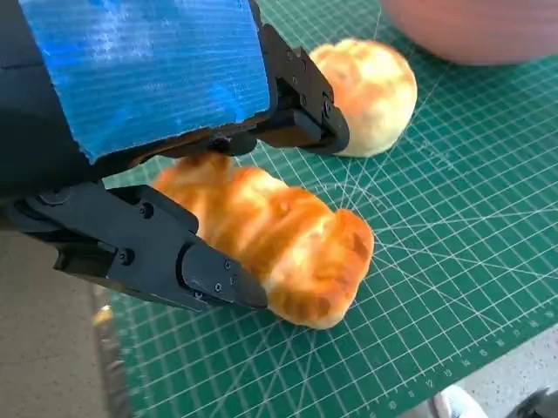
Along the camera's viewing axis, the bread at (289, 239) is 14.3 cm out.
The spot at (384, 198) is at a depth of 20.0 cm.
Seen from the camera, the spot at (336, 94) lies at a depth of 19.0 cm.
